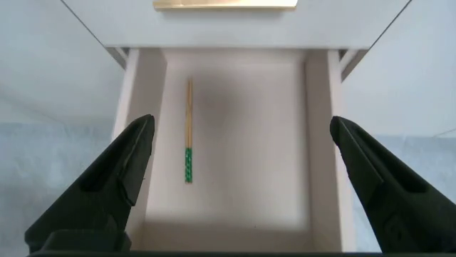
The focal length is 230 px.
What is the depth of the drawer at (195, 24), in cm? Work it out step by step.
Physical size ~ 41.5 cm
Opposite edges: (85, 24), (388, 24)
Apparent size = 388 - 85 = 303 px
Depth = focal length * physical size / apparent size = 230 * 41.5 / 303 = 31.5 cm
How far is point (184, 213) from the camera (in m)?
0.452
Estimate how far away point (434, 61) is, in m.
0.392
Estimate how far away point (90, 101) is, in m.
0.595
